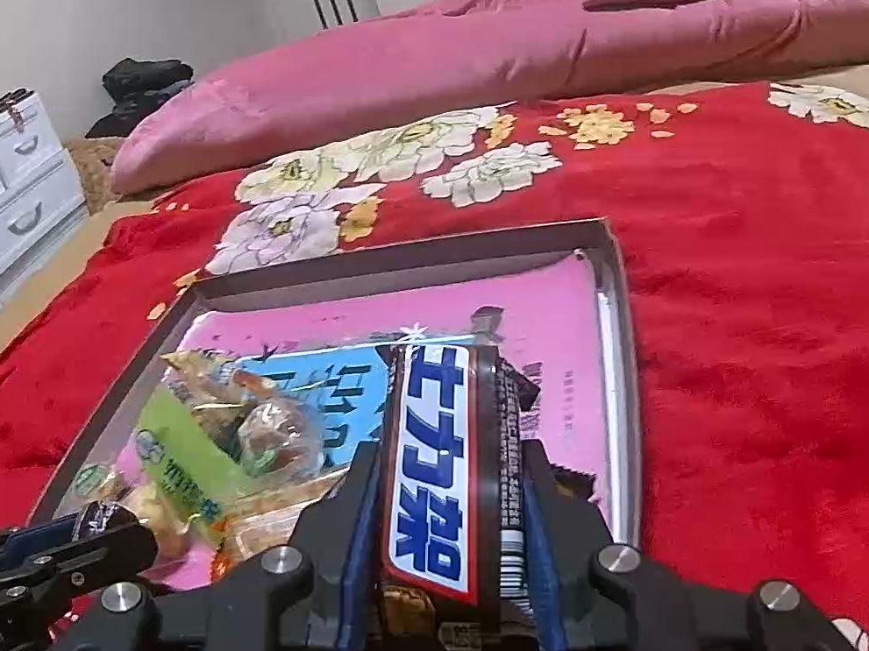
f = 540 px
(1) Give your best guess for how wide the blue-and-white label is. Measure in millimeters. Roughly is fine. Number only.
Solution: 16
